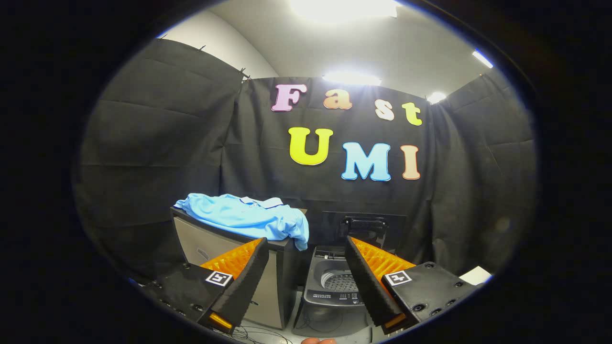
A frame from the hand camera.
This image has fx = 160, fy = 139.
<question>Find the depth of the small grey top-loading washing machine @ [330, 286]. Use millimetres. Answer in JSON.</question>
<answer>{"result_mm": 453}</answer>
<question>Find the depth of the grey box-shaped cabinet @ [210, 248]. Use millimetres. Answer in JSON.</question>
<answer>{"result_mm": 317}</answer>
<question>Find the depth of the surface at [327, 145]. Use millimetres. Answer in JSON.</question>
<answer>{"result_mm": 1094}</answer>
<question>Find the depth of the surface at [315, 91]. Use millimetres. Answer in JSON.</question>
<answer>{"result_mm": 1103}</answer>
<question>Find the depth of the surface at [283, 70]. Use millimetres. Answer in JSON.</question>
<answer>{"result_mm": 2216}</answer>
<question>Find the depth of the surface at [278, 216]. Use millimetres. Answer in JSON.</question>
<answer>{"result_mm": 337}</answer>
